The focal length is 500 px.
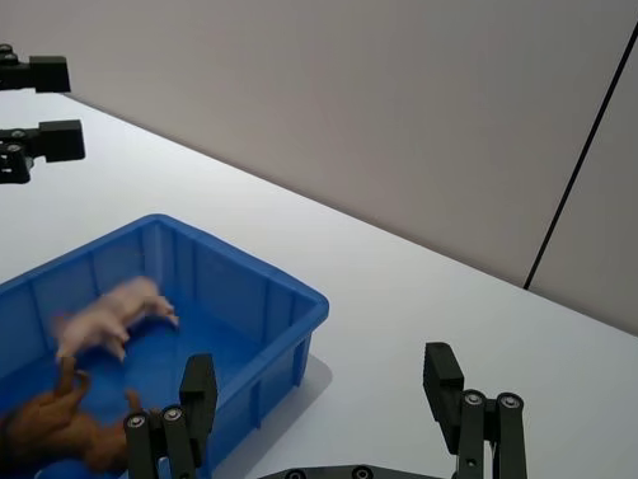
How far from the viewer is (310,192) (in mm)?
622

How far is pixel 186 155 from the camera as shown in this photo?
2.209ft

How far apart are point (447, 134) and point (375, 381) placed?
0.253 m

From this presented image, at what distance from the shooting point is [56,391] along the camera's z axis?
315 mm

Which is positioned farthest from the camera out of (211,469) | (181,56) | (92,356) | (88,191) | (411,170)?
(181,56)

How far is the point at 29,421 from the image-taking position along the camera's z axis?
293mm

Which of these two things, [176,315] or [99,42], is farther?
[99,42]

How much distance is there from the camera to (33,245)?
1.599ft

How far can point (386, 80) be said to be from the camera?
1.669ft

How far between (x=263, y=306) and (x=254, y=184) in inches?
10.88

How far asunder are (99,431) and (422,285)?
31.5 cm

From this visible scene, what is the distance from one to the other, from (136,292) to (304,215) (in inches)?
9.30

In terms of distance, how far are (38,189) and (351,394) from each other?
1.443ft

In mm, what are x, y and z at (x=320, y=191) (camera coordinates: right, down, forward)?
(2, -59, 613)

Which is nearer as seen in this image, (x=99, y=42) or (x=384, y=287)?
(x=384, y=287)

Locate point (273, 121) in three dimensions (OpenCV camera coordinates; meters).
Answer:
(-0.055, -0.145, 0.612)

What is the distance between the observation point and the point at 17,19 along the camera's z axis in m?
0.832

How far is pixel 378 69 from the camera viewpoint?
1.670 ft

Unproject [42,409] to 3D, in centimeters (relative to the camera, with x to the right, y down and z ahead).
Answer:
(-16.9, 10.4, 30.0)

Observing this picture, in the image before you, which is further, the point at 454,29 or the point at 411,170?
the point at 411,170

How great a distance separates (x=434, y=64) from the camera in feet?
1.561

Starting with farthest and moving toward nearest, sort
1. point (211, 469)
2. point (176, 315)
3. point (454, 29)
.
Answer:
1. point (454, 29)
2. point (176, 315)
3. point (211, 469)
